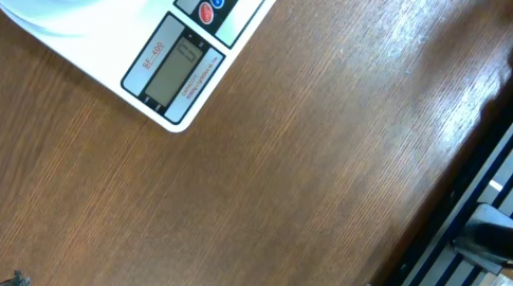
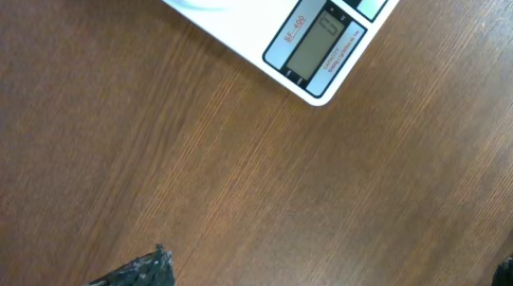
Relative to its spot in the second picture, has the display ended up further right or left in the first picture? left
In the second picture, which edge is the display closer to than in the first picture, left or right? right
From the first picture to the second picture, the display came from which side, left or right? left
